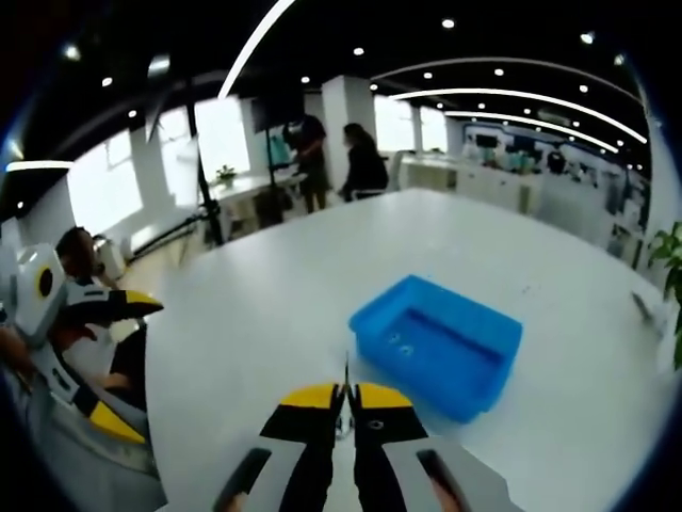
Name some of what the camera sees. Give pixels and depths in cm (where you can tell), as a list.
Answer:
- container [436, 347]: 25.2 cm
- tweezers [346, 373]

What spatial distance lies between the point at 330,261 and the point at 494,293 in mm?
324

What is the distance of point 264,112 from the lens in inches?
50.66

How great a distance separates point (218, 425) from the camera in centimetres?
17.7

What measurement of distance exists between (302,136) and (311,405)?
8.259ft

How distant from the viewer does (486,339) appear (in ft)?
0.76

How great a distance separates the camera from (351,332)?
0.30 meters

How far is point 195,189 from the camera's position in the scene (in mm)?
526

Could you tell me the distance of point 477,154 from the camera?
3.98 metres

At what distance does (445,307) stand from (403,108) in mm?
5905

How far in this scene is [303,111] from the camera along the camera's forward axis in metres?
1.35

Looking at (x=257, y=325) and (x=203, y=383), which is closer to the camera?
(x=203, y=383)

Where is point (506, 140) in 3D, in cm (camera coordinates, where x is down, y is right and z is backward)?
(-303.6, 376.7, -354.7)

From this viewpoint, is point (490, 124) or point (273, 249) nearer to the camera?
point (273, 249)

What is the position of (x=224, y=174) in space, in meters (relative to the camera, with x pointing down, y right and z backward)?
(-1.275, -1.573, -2.477)

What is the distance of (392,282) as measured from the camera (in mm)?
386

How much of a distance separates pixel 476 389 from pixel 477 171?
2615 millimetres

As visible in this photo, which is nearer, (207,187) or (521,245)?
(521,245)
